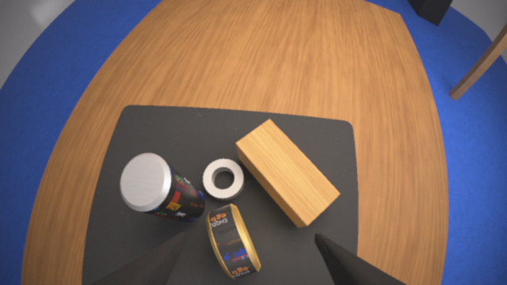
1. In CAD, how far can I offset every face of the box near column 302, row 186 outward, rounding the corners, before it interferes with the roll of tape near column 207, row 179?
1.0 centimeters
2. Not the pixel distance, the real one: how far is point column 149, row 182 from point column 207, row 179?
12.2 centimeters
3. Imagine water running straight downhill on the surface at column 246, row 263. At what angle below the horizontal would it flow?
37°
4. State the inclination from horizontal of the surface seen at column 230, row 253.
14°
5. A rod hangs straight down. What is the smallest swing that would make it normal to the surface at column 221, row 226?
27°
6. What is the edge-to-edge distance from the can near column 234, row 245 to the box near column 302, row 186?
4.6 centimeters
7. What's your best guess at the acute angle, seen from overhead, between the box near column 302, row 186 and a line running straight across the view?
51°
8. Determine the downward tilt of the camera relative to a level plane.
65°
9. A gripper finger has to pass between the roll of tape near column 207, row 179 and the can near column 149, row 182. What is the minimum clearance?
0.9 centimeters
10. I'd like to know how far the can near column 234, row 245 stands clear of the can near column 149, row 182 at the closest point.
1.8 centimeters
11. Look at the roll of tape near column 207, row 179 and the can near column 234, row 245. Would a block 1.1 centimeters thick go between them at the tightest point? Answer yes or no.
Yes
